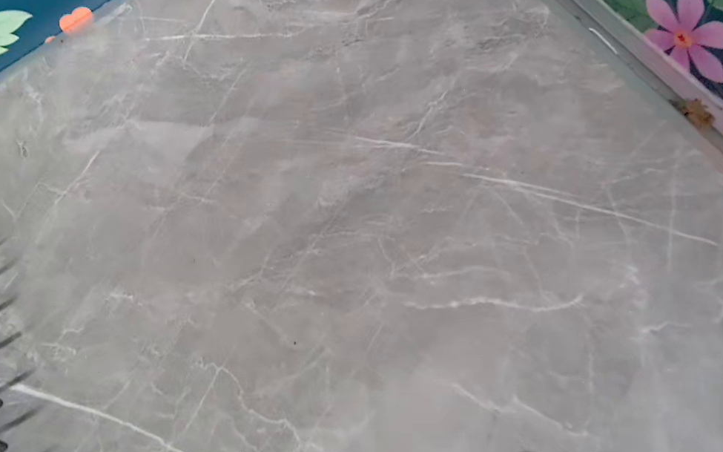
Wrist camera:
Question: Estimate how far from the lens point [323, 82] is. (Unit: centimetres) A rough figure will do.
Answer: Roughly 34 centimetres.

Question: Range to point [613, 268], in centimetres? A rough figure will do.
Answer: Roughly 29 centimetres.

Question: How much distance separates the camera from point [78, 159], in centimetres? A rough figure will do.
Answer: Roughly 34 centimetres.

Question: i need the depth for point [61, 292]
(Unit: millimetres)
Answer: Roughly 310 millimetres.

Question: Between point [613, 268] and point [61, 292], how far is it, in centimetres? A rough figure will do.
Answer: Roughly 33 centimetres.

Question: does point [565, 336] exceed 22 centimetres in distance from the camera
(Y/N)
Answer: Y.

